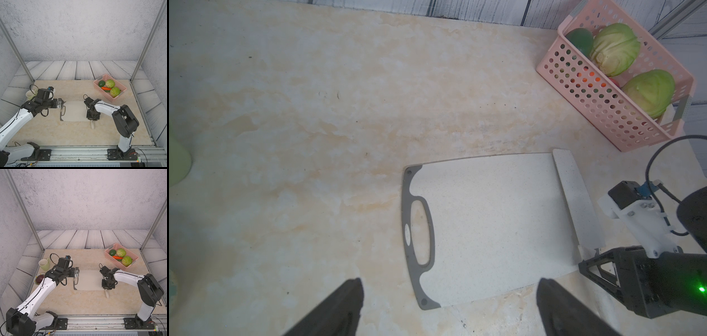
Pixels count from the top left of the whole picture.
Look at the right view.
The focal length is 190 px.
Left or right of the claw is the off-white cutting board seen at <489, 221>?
right
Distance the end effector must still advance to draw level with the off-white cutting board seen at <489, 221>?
176mm
